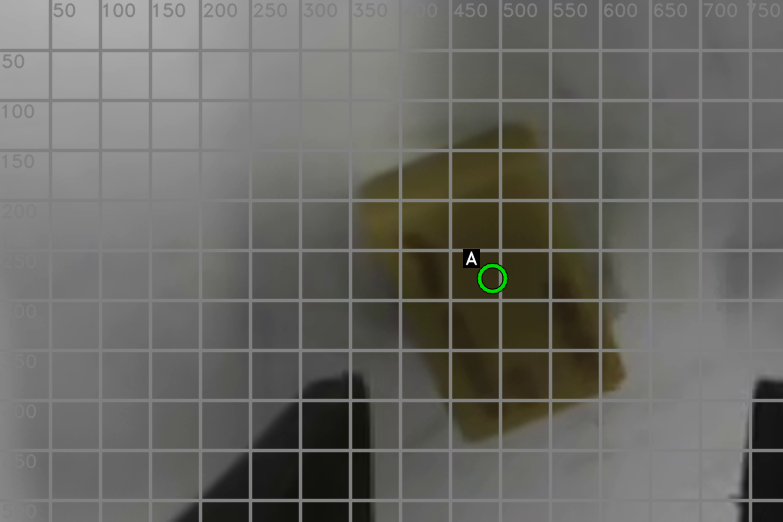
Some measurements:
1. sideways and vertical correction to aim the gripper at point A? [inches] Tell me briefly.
I'd say 0.3 inches left and 0.5 inches up.
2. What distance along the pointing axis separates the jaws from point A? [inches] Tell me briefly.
About 1.0 inches, forward only.
